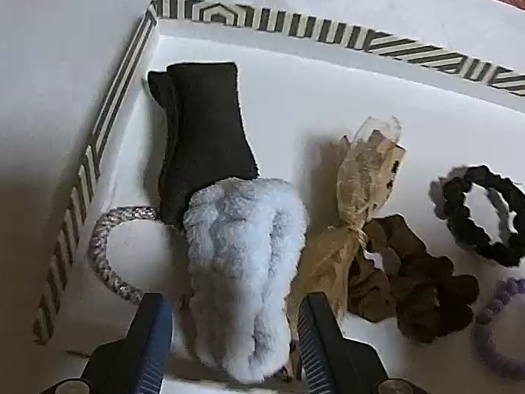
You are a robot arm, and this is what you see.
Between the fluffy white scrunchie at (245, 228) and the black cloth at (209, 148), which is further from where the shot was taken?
the black cloth
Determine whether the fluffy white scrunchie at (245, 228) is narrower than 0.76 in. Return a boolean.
false
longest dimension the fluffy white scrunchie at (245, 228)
3.2 in
